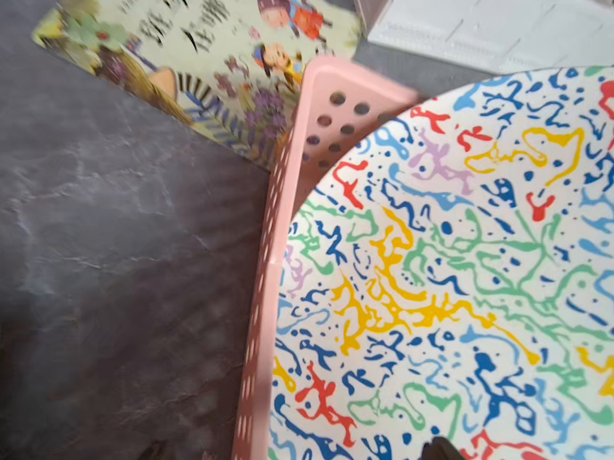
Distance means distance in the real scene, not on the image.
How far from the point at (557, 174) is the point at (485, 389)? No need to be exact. 10 centimetres
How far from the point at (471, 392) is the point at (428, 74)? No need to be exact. 30 centimetres
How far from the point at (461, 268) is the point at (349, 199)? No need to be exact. 7 centimetres
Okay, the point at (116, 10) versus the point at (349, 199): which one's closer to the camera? the point at (349, 199)
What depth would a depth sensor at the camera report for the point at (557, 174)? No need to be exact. 18 centimetres
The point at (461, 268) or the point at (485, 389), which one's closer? the point at (485, 389)
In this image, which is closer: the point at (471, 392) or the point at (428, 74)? the point at (471, 392)
